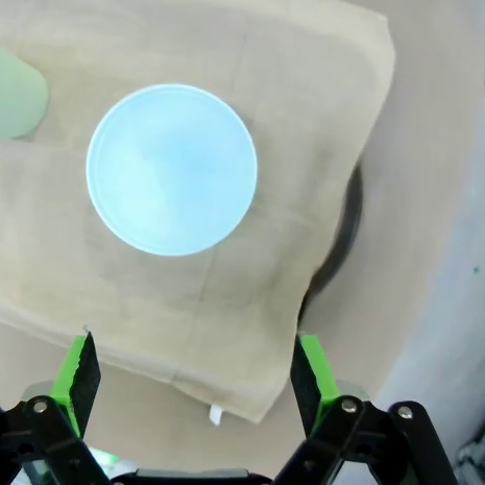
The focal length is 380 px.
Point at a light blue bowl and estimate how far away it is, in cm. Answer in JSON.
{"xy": [172, 162], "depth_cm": 24.4}
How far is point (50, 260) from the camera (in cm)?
31.4
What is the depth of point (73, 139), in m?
0.295
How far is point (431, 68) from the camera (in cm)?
25.4
